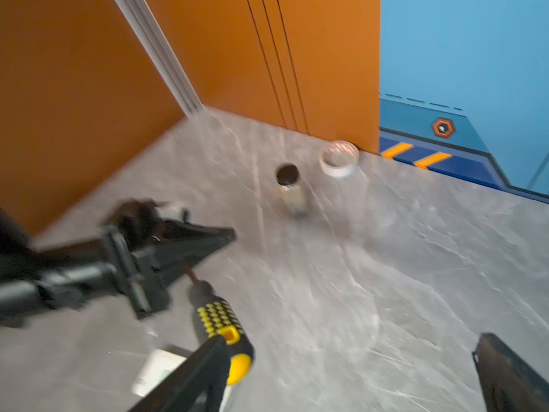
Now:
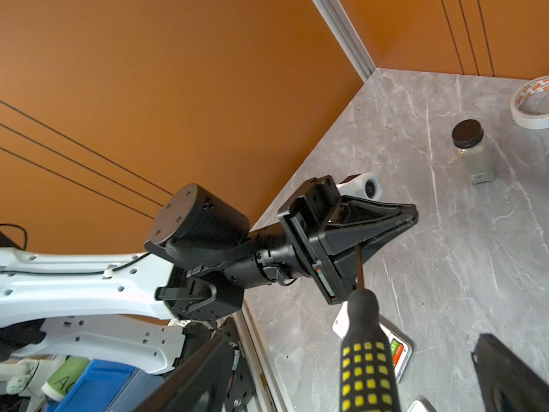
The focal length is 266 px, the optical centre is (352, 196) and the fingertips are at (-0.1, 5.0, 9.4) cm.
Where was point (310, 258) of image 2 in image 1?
[126, 273]
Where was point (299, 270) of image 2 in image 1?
[106, 288]
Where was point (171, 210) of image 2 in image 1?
out of view
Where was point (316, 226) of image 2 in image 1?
[138, 242]
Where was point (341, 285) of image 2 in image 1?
[161, 296]
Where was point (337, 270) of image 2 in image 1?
[159, 281]
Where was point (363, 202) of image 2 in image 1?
[186, 224]
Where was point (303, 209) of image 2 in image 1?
[126, 225]
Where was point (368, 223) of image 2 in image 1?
[194, 239]
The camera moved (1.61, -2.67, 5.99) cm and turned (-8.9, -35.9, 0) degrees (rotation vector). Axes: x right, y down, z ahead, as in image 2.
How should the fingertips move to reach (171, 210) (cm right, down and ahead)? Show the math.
Same point in image 1: out of view, so can't triangulate
Depth ≈ 23.2 cm
Right of the camera = (x - centre x) · depth / focal length = (171 - 352) · 23.2 / 266 = -15.8 cm
Down from the camera = (y - centre y) · depth / focal length = (210 - 196) · 23.2 / 266 = 1.2 cm
Offset = (right, down, depth) - fingertips = (-15.8, 1.2, 23.2) - (-0.1, 5.0, 9.4) = (-15.7, -3.8, 13.8) cm
Between the fingers? no
